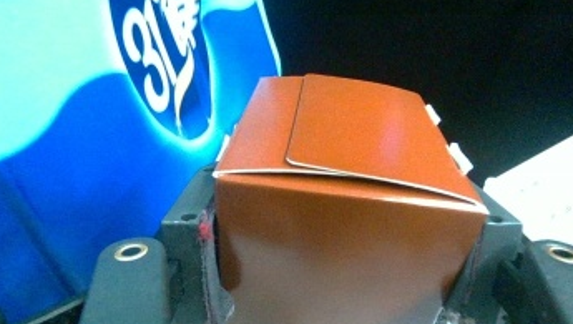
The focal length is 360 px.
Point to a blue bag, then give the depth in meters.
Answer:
(63, 143), 0.074 meters

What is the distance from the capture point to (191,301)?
0.265ft

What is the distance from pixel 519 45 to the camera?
2.067 feet

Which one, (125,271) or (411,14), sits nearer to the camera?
(125,271)

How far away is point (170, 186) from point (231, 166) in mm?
34

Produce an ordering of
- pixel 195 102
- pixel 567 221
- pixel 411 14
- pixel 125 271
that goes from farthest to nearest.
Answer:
pixel 411 14
pixel 567 221
pixel 195 102
pixel 125 271

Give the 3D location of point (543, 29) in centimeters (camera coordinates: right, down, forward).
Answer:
(44.3, -22.9, 62.0)

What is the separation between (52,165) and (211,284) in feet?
0.135

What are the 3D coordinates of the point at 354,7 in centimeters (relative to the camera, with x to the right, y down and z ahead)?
(11.6, -26.2, 61.9)

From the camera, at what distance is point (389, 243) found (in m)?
0.077

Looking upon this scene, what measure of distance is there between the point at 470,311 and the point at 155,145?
92 mm

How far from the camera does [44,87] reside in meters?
0.071

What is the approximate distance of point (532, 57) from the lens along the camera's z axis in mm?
636

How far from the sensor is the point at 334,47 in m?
0.643

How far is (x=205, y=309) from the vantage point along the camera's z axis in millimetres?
82

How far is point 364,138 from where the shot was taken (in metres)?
0.090

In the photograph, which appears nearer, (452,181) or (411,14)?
(452,181)

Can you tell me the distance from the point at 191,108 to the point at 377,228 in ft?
0.264
